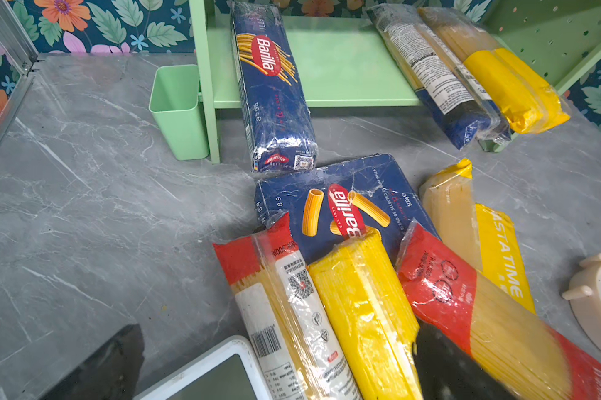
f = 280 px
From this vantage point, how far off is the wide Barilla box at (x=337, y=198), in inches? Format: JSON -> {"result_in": 13.9}
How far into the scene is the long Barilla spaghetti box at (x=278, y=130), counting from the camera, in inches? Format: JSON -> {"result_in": 10.4}
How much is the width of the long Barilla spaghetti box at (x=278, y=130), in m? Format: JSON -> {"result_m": 0.068}
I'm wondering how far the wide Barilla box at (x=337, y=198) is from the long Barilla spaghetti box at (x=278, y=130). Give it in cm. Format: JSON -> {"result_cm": 13.2}
